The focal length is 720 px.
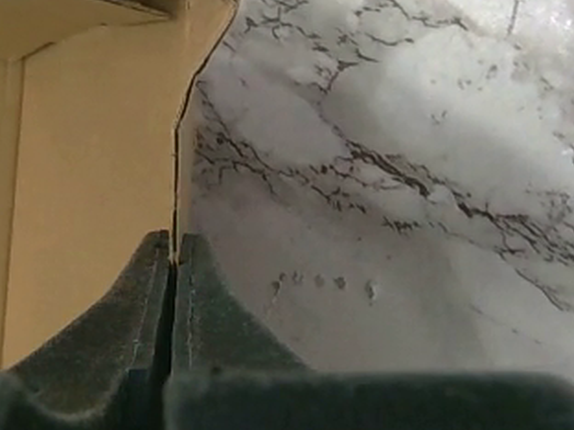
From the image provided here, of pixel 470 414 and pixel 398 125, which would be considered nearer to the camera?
pixel 470 414

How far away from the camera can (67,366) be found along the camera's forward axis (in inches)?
3.11

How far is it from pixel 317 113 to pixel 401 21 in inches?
1.62

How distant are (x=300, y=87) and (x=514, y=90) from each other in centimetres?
7.1

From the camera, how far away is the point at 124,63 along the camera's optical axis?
0.776ft

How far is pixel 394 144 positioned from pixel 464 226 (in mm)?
34

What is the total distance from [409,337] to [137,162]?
10.4 centimetres

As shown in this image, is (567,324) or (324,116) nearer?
(567,324)

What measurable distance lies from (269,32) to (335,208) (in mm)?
68

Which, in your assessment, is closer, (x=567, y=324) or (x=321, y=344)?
(x=567, y=324)

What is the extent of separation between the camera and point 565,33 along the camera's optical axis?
0.205 meters

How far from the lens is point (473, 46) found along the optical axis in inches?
8.58

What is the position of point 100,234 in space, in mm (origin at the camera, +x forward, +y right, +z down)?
(258, -68, 7)

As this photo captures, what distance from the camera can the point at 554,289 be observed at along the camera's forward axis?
21.0 centimetres

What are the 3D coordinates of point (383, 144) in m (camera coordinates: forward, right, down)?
(0.234, 0.030, -0.023)

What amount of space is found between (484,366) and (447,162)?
61mm

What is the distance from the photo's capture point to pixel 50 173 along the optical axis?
0.918 feet

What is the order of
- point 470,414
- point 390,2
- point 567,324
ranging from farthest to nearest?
1. point 390,2
2. point 567,324
3. point 470,414

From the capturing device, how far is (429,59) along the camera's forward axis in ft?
0.739

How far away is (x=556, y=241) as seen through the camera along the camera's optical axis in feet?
0.685

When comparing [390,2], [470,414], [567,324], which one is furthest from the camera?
[390,2]

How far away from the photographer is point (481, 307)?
0.724 ft

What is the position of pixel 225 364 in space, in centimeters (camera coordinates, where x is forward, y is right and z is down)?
(8.1, -0.7, 1.6)
